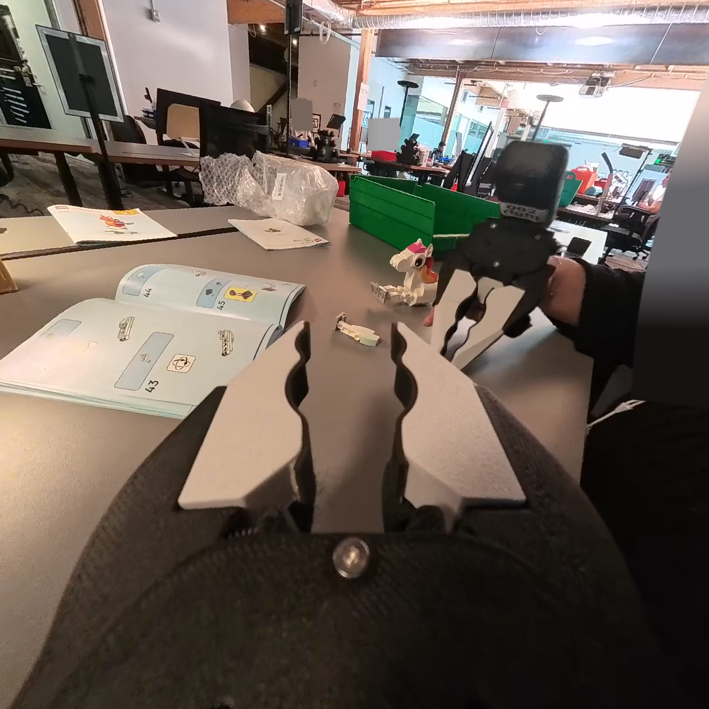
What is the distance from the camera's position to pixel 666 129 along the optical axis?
177.82 inches

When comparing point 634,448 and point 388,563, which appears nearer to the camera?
point 388,563

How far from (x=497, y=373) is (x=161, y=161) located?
94.69 inches

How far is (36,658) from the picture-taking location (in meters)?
0.109

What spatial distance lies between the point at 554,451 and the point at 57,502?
0.312m

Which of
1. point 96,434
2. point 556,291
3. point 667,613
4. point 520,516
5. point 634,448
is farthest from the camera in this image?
point 556,291

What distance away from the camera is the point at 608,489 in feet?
0.657

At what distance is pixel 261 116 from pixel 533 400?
231.8cm

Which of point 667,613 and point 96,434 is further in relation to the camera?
point 96,434

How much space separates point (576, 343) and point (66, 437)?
47.9 cm

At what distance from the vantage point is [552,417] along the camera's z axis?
0.849 feet

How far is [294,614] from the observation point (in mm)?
44

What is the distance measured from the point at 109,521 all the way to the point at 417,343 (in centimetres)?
10.0

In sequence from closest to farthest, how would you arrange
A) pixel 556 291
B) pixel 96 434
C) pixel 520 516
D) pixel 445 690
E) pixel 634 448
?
pixel 445 690, pixel 520 516, pixel 96 434, pixel 634 448, pixel 556 291

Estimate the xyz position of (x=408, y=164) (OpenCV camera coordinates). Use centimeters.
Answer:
(76.3, -268.6, 419.7)

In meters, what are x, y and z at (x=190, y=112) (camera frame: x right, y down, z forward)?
(-1.160, -1.708, 2.103)

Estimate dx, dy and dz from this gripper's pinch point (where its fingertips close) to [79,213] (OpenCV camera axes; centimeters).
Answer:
(-44.0, -21.0, 32.4)

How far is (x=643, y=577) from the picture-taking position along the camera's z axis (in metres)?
0.156

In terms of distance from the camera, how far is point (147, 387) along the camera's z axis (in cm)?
21.1

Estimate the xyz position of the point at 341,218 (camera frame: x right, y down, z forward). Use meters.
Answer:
(-0.033, -0.347, 0.757)

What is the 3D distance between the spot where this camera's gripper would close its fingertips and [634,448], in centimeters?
22.3

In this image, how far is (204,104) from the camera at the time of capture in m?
1.617

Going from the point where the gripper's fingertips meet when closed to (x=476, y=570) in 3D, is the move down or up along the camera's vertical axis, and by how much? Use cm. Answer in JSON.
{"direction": "down", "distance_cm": 5.0}

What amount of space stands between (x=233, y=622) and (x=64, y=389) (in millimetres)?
239

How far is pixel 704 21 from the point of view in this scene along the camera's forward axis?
335.8 centimetres

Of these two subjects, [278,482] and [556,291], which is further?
[556,291]

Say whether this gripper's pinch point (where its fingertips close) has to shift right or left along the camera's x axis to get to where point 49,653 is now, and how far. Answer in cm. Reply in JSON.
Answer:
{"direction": "left", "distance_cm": 4.5}
